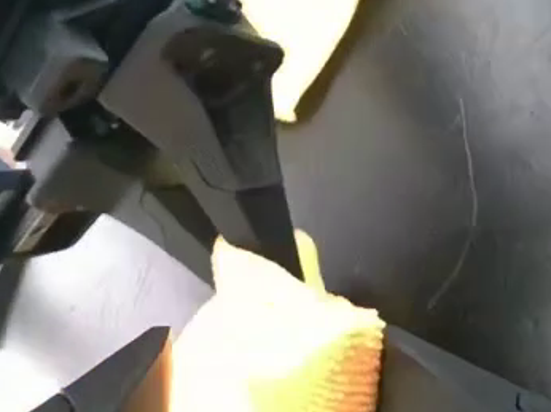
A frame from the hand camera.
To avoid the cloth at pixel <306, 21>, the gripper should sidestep left.
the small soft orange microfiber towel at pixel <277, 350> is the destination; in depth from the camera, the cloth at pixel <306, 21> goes closer
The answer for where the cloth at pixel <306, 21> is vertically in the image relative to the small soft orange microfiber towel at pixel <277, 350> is up.
